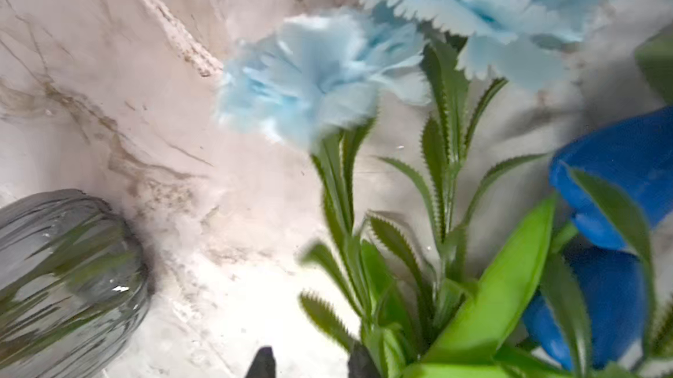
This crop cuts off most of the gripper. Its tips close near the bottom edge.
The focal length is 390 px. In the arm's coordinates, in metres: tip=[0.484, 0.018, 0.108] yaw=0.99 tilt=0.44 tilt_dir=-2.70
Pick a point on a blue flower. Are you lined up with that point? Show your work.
Blue flower: at (303, 84)
Going straight down, the gripper lands at: (387, 222)
Error right in the image ≈ -0.018 m
Error up in the image ≈ 0.061 m
Image right, in the arm's axes = (cos(yaw), sin(yaw)) = (cos(0.99), sin(0.99)) = (0.549, 0.836)
Image up, in the arm's axes = (-sin(yaw), cos(yaw)) = (-0.836, 0.549)
Move = error right · image right + error up · image up = -0.018 · (0.549, 0.836) + 0.061 · (-0.836, 0.549) = (-0.061, 0.018) m
Target = tip + move = (0.484, 0.018) + (-0.061, 0.018) = (0.423, 0.036) m
Length of the move = √((-0.061)² + 0.018²) = 0.064 m
Lined up (within 0.02 m)? 0.064 ≥ 0.02, so no
